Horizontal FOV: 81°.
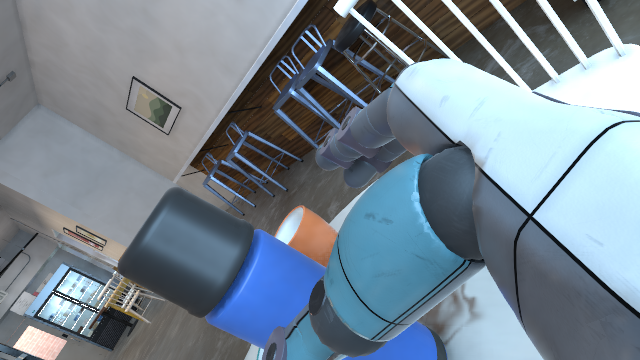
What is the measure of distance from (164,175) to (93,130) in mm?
1215

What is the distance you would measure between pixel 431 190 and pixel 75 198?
6559 millimetres

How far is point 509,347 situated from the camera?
0.927ft

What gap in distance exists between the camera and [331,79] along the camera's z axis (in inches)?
97.14

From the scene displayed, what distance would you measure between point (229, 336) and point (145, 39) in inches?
109.26

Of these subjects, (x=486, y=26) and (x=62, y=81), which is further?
(x=62, y=81)

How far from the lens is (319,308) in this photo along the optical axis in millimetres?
124

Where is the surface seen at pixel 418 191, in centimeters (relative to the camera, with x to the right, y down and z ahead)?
(2.5, 0.3, 9.7)

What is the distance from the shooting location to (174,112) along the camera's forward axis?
443.0cm

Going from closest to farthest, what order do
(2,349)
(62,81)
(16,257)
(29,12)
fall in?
(2,349), (29,12), (62,81), (16,257)

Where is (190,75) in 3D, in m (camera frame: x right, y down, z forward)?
(-1.288, -1.039, 3.758)

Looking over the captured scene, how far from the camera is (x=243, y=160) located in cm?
380.6

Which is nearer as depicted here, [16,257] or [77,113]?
[77,113]

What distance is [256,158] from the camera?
15.183 feet

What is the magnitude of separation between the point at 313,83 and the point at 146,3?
1.545 m

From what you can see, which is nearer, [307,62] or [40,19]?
[307,62]

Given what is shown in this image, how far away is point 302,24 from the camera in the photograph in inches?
108.33

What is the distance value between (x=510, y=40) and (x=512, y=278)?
7.445 feet

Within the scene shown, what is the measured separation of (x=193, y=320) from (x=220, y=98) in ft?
7.964

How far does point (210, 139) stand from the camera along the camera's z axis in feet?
15.245

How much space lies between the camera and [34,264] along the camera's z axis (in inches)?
330.94

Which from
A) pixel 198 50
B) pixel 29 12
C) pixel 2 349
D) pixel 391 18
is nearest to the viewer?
pixel 391 18

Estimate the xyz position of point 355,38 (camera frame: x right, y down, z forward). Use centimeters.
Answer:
(20.5, -81.6, 218.0)
